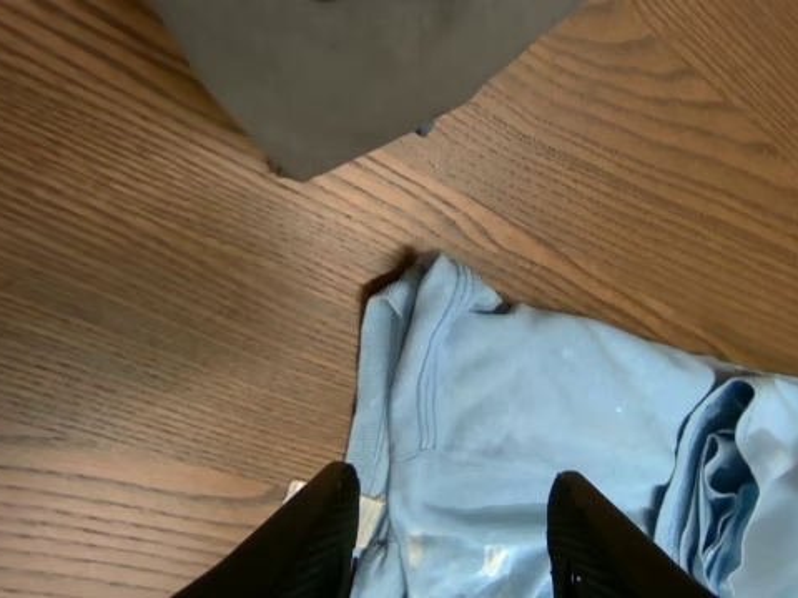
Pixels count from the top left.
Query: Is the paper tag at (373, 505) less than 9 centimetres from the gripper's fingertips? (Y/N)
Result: N.
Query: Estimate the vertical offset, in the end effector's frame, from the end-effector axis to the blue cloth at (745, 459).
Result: Down 17.5 centimetres.
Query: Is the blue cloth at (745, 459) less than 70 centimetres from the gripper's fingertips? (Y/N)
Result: Y.
